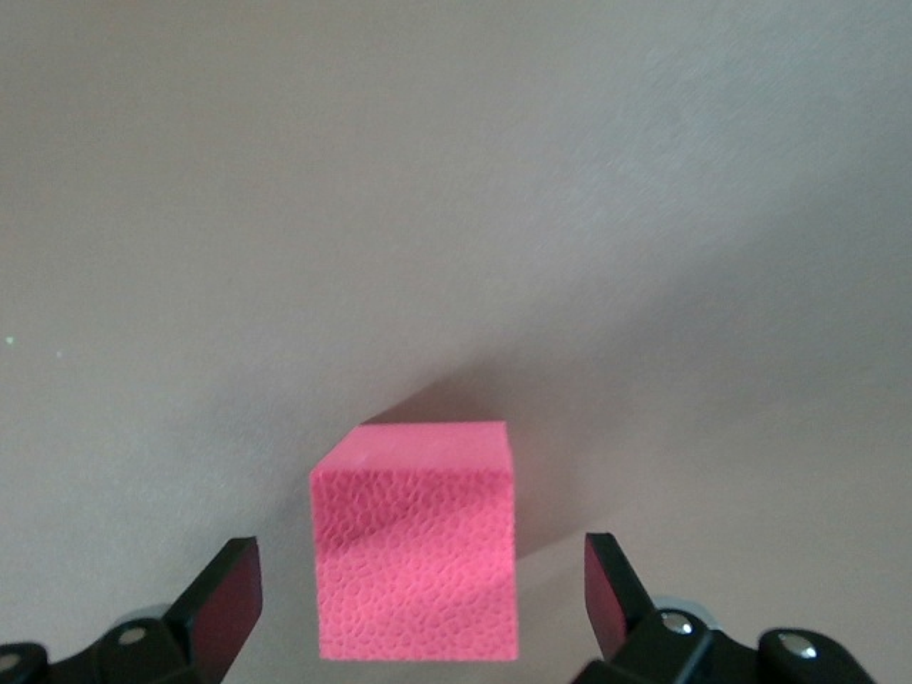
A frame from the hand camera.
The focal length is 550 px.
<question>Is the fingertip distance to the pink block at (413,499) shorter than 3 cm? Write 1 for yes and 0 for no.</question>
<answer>1</answer>
